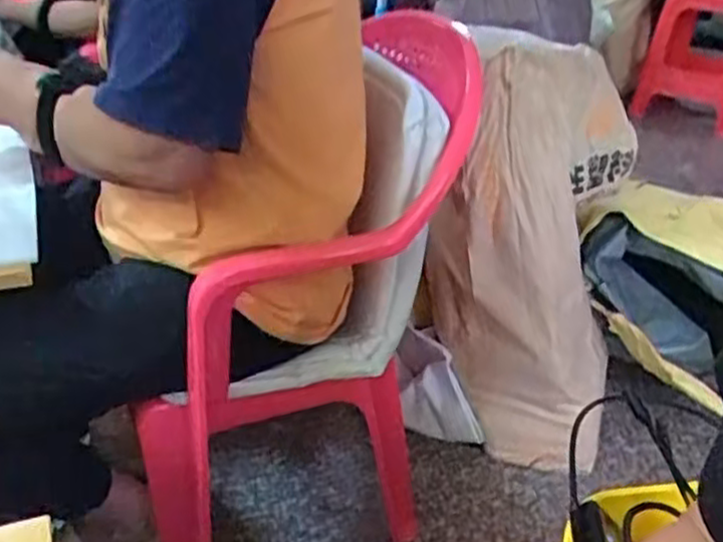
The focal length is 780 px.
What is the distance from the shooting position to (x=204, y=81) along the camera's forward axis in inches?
24.45

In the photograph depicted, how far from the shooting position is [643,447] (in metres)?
1.222

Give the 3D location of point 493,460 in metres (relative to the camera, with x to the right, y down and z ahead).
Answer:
(0.204, 0.293, 1.194)

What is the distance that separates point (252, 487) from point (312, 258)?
533 millimetres

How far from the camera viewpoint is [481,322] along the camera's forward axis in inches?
44.20

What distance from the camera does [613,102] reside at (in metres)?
1.142

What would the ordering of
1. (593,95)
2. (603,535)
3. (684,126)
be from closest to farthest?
(603,535) < (593,95) < (684,126)

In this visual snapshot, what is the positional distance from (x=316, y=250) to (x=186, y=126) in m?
0.170

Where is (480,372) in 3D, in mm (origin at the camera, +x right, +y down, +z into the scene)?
(176, 151, 1145)

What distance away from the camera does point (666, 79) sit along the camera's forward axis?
8.170ft

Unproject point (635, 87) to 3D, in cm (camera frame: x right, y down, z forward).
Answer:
(86.4, -57.8, 243.6)

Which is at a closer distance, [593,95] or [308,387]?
[308,387]

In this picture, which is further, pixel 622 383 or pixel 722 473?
pixel 622 383

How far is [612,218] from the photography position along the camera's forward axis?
3.751ft

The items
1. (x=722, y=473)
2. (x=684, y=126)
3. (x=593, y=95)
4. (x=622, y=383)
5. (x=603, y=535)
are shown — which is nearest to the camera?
(x=722, y=473)

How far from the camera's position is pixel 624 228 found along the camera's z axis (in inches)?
44.69

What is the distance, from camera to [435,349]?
1201 mm

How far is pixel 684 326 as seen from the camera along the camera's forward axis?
49.19 inches

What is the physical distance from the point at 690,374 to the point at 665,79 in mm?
1572

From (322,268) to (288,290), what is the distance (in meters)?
0.039

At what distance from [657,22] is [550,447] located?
1785mm

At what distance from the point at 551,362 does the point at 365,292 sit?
1.320 feet
